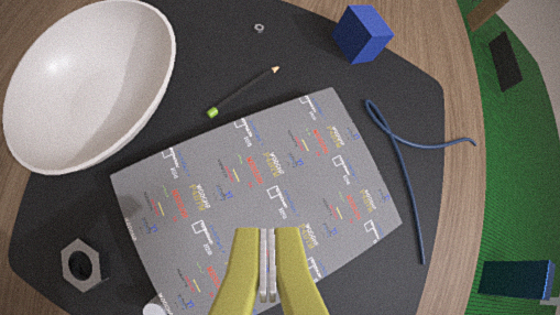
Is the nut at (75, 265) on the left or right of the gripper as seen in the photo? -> Left, judging by the image.
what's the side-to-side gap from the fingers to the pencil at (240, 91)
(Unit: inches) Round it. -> 1 inch to the left to line up with the pencil at (240, 91).
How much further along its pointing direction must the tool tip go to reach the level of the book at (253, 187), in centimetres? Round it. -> 7 centimetres.
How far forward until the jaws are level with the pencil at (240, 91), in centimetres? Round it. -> 16 centimetres from the fingertips.
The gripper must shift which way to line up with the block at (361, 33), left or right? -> For the block at (361, 33), it's right.
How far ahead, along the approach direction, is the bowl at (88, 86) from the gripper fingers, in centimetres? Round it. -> Around 15 centimetres to go.
